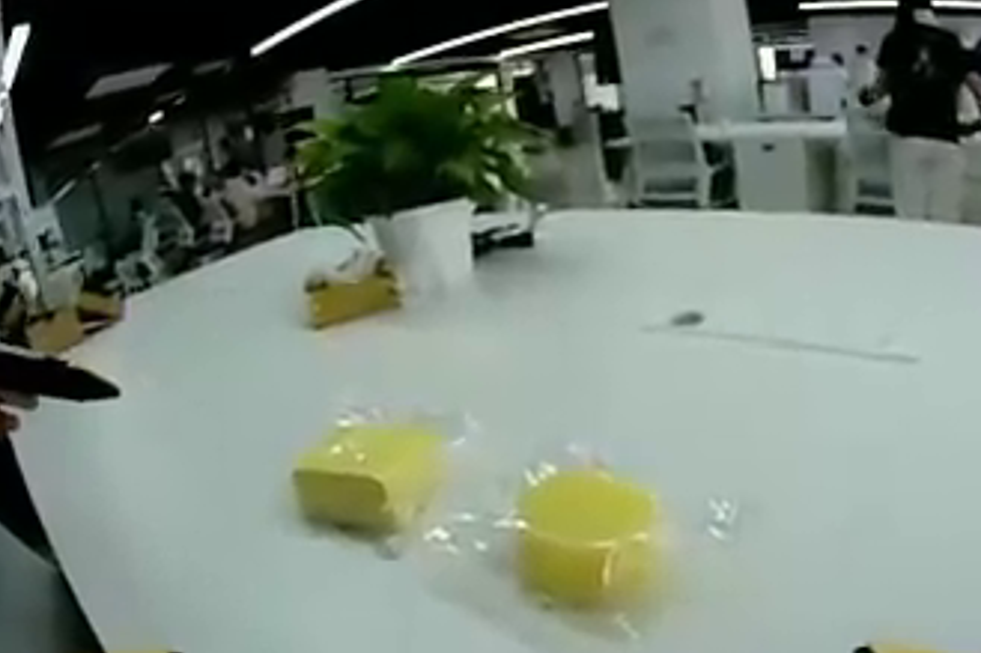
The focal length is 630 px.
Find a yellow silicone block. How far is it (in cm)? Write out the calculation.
Pixel: (588, 526)
Opposite edges: (520, 539), (660, 539)
Span in the image = 660 - 520 = 140 px
Physical span ≈ 7.3 cm
Depth = focal length * physical span / span in the image = 630 * 7.3 / 140 = 32.9 cm
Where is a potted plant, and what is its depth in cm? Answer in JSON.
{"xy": [424, 153], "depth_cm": 83.7}
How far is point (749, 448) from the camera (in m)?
0.415
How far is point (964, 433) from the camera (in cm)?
36.7
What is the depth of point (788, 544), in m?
0.319
